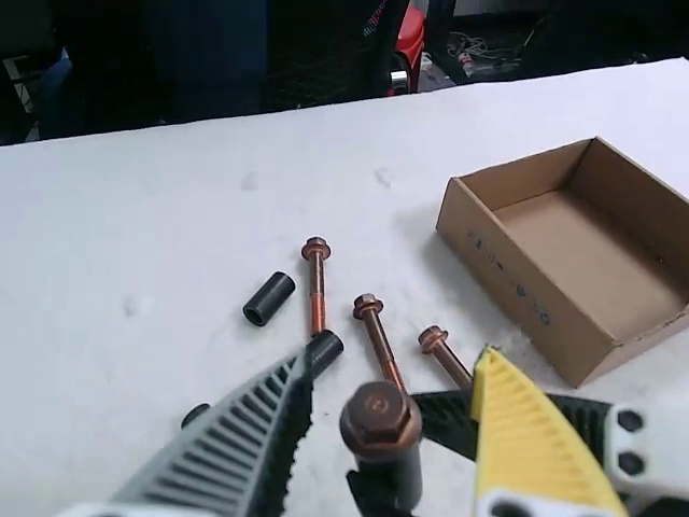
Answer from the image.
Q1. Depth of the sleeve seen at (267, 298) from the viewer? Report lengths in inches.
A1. 12.0 in.

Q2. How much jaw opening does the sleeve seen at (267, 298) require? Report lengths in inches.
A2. About 0.7 in.

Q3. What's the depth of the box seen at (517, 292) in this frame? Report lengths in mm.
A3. The depth is 312 mm.

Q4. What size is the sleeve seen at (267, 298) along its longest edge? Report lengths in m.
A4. I make the sleeve seen at (267, 298) about 0.037 m.

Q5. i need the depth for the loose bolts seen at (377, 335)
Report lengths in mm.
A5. About 298 mm from the camera.

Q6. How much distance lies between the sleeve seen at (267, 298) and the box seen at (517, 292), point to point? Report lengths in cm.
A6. roughly 15.9 cm

